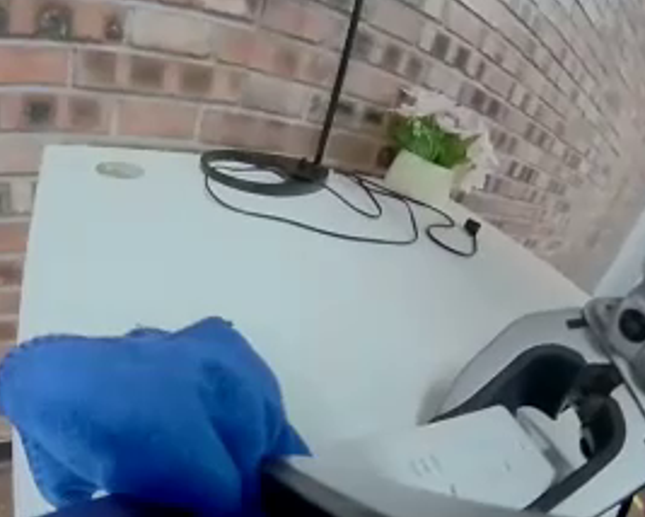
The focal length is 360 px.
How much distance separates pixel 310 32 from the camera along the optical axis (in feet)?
1.683

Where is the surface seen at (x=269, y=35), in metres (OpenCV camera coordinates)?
(-0.064, -0.324, 0.481)

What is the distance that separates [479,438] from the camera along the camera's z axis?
0.169 meters

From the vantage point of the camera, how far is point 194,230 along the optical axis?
310mm

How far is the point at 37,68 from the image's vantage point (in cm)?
32.6

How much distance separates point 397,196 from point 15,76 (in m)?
0.611

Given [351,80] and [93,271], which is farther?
[351,80]

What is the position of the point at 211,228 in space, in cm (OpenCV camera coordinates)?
(-10.2, -2.9, 32.6)

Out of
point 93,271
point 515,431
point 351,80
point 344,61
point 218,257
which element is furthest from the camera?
point 351,80

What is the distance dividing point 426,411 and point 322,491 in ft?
0.538

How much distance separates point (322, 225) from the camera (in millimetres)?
423

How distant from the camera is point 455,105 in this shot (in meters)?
0.670

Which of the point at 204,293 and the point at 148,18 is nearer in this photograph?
the point at 204,293

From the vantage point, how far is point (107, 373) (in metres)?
0.083

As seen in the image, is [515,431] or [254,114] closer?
[515,431]

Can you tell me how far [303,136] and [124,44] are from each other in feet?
1.038

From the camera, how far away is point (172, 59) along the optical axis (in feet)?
1.384

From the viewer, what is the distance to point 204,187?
16.06 inches

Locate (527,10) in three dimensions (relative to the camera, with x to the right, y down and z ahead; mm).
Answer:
(508, -576, 748)

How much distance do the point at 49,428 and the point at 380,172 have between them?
2.447 ft

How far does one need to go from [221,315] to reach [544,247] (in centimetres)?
171.9

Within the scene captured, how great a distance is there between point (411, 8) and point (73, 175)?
610mm

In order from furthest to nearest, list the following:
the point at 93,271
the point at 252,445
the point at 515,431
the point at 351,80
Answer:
the point at 351,80 > the point at 93,271 > the point at 515,431 > the point at 252,445
